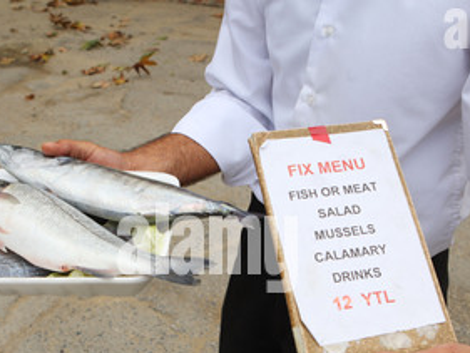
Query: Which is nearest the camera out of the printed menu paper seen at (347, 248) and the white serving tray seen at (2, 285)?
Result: the printed menu paper
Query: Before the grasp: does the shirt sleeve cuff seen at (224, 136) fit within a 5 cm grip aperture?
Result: no
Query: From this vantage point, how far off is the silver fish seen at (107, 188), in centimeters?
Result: about 88.3 cm
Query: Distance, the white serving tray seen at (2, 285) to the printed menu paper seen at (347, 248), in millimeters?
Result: about 323 mm
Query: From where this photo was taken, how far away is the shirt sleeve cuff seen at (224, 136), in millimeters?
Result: about 963 mm
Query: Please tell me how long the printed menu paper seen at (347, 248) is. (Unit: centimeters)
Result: about 18.4 cm
